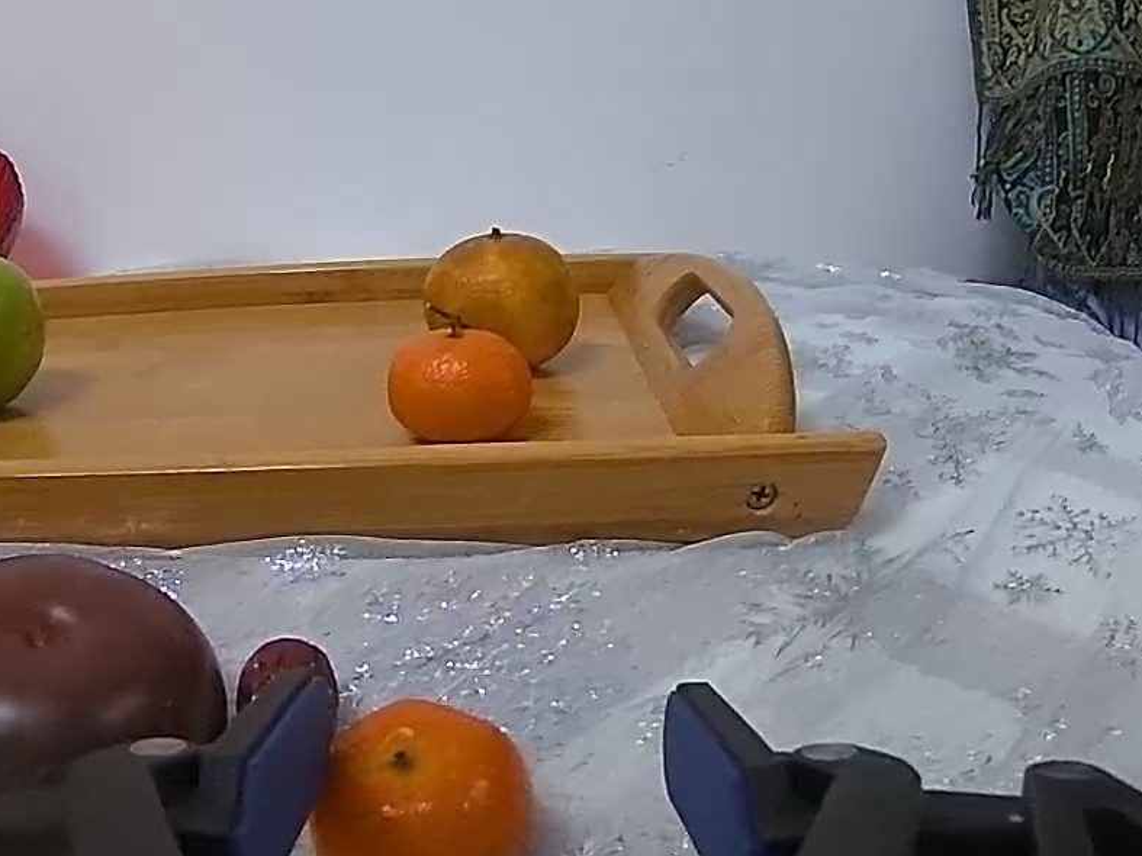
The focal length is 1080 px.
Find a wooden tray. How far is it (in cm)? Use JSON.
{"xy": [199, 405], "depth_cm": 36.3}
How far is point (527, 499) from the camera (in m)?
0.260
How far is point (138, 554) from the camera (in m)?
0.257
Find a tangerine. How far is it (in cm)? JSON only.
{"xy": [457, 385], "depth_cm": 30.5}
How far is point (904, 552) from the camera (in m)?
0.261
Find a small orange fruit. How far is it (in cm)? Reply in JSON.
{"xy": [425, 811], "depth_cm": 15.7}
